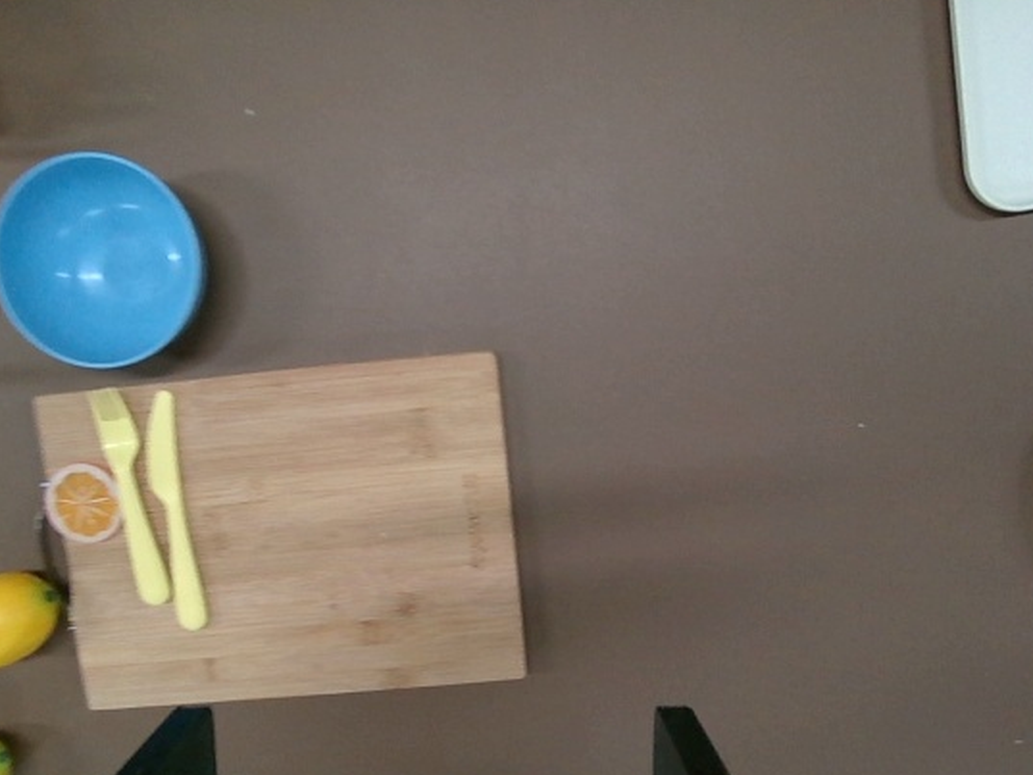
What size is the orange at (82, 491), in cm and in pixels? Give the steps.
Real size ≈ 5.6 cm
Opposite edges: (82, 464), (82, 541)
Apparent size = 541 - 464 = 77 px
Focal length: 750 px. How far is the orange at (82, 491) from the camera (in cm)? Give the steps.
Depth = focal length * real size / apparent size = 750 * 5.6 / 77 = 54.5 cm
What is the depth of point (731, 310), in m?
0.518
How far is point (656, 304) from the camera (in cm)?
51.9
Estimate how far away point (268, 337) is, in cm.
52.9
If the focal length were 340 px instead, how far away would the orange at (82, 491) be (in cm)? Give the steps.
Depth = focal length * real size / apparent size = 340 * 5.6 / 77 = 24.7 cm
